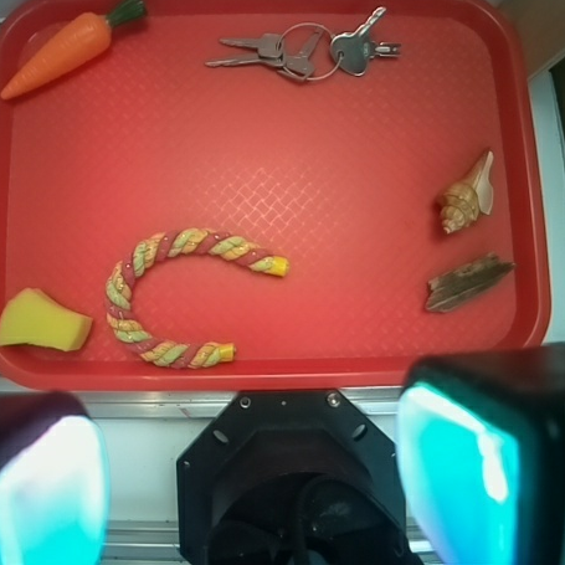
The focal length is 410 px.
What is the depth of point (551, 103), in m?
0.325
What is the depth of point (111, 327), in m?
0.292
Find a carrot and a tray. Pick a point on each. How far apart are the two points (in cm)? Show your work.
Carrot: pixel (63, 51), depth ≈ 29.7 cm
Tray: pixel (373, 155), depth ≈ 30.8 cm
Difference across the image ≈ 24.6 cm
Depth difference = 30.8 − 29.7 = 1.1 cm
Distance = √(difference across the image² + depth difference²) = √(24.6² + 1.1²) = 24.6 cm
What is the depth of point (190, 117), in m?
0.309
